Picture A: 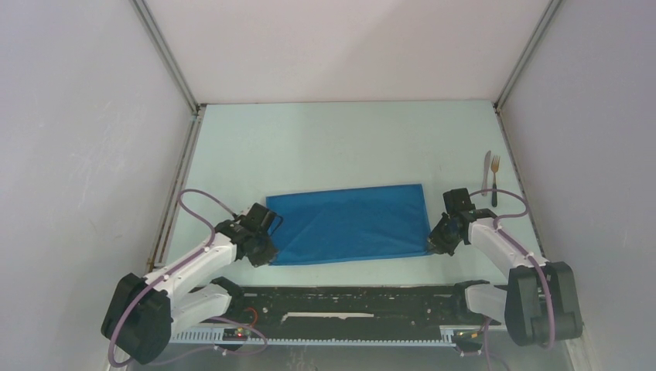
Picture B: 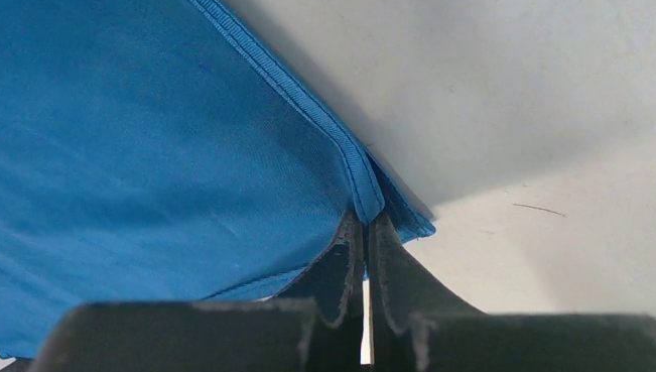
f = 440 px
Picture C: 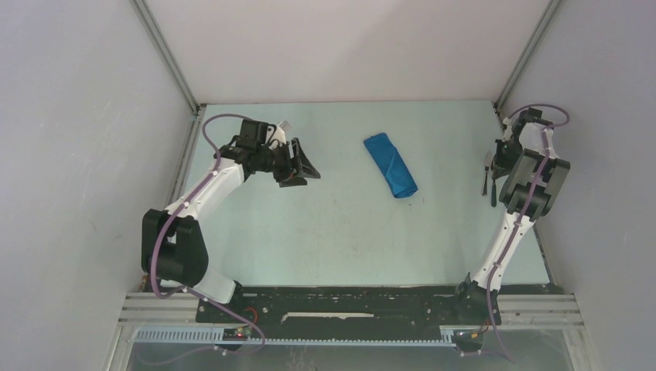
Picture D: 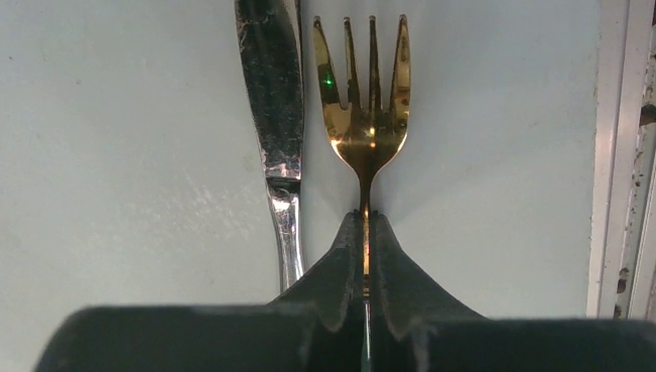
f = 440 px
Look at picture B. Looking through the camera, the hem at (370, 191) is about 138 mm away.
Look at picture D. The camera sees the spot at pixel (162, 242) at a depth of 173 mm.
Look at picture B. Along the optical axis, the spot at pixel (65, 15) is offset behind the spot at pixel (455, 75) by 27 mm.
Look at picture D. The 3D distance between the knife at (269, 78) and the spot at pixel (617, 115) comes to 140 mm.
